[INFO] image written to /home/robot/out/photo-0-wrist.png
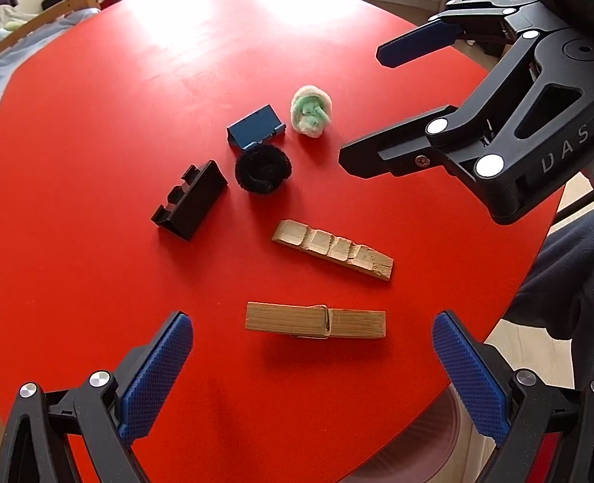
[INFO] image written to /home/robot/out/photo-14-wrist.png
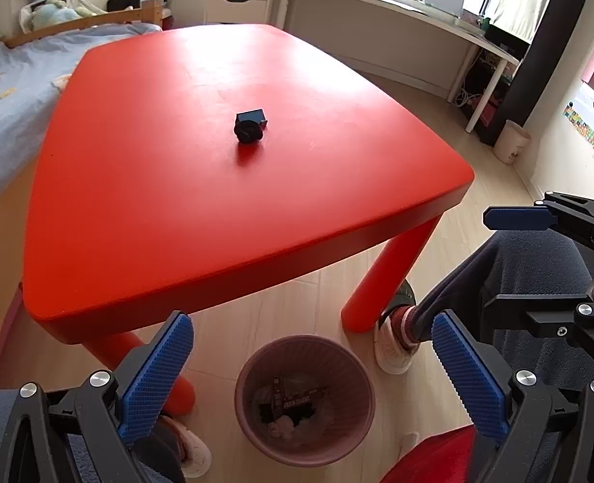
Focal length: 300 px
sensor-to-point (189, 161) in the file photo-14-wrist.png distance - 267 millimetres
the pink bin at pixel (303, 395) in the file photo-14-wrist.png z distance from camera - 549 millimetres
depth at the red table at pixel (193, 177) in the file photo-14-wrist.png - 255 millimetres
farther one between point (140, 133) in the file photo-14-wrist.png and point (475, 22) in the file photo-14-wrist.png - point (475, 22) in the file photo-14-wrist.png
